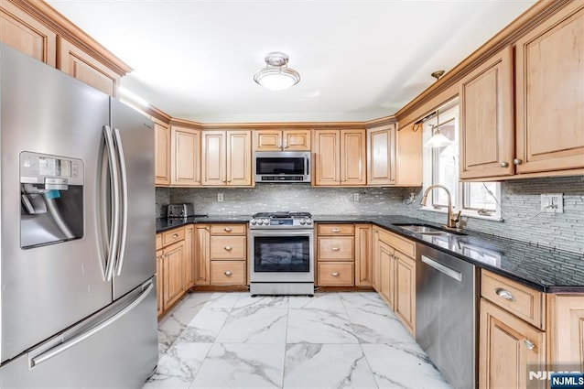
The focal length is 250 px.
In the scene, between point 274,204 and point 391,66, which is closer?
point 391,66

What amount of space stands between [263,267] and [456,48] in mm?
2850

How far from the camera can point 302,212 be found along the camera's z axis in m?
3.65

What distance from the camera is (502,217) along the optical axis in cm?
193

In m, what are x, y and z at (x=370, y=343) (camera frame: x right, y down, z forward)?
(0.64, 1.23, 2.08)

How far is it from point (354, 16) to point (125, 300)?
88.5 inches

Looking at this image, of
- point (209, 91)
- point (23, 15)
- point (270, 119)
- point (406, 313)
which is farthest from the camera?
point (270, 119)

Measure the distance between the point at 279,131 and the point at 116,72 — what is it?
198cm

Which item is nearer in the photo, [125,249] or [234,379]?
[125,249]

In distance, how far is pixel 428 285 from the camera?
1.79 metres

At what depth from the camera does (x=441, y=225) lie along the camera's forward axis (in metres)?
2.66

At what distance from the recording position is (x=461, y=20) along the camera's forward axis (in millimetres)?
1687

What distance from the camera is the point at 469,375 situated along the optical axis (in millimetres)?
1365

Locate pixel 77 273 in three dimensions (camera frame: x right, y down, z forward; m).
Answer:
(-0.96, 0.35, 1.13)

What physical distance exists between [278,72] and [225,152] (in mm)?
1625

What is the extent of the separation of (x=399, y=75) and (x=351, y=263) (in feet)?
7.09

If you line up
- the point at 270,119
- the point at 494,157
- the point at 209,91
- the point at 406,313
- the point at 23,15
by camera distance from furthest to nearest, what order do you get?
the point at 270,119
the point at 209,91
the point at 406,313
the point at 494,157
the point at 23,15

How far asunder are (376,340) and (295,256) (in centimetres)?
127

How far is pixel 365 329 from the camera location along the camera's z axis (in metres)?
2.29

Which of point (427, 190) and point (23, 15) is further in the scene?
point (427, 190)

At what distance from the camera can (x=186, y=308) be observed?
273cm

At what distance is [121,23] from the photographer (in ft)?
5.59

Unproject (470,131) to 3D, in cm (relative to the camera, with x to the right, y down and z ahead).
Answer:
(126, -44, 177)
